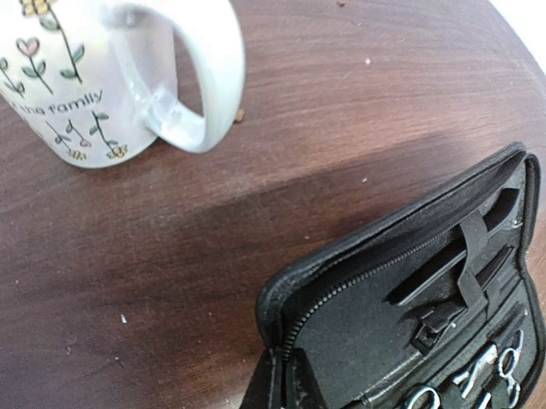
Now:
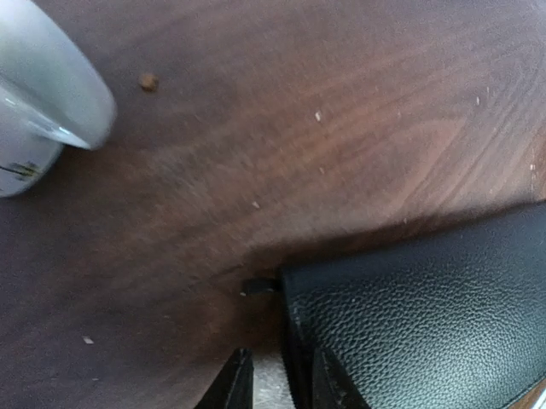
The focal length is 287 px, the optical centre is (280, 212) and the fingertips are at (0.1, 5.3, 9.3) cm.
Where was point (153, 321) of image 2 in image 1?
[196, 315]
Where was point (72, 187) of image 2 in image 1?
[151, 180]
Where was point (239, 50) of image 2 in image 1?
[313, 113]
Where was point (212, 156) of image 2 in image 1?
[279, 191]
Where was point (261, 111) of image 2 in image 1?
[323, 166]
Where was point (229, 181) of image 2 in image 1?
[290, 214]
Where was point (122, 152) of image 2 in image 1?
[204, 167]
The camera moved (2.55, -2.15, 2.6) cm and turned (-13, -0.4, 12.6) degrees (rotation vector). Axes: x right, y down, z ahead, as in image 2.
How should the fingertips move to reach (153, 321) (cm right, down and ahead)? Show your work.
Same point in image 1: (196, 315)
Lens distortion: too large to triangulate
Depth ≈ 11.6 cm
Right of the camera ≈ -5.8 cm
Down from the camera ≈ 5.0 cm
Offset = (right, down, depth) − fingertips = (-5.8, 5.0, 11.6) − (0.1, 5.3, 9.3) = (-5.9, -0.3, 2.3) cm
Between the fingers? no
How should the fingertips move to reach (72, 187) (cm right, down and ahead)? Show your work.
Same point in image 1: (151, 180)
Lens distortion: too large to triangulate
Depth ≈ 11.5 cm
Right of the camera ≈ -10.1 cm
Down from the camera ≈ -1.3 cm
Offset = (right, down, depth) − fingertips = (-10.1, -1.3, 11.5) − (0.1, 5.3, 9.3) = (-10.2, -6.6, 2.2) cm
Between the fingers? no
